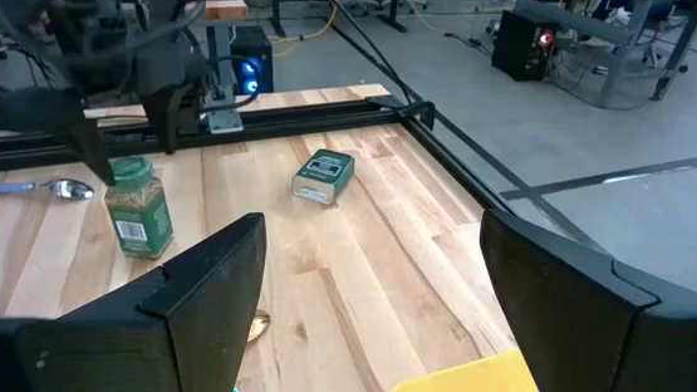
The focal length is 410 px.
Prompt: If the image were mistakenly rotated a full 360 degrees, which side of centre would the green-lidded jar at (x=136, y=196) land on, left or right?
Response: left

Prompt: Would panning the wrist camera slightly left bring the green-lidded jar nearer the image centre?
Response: yes

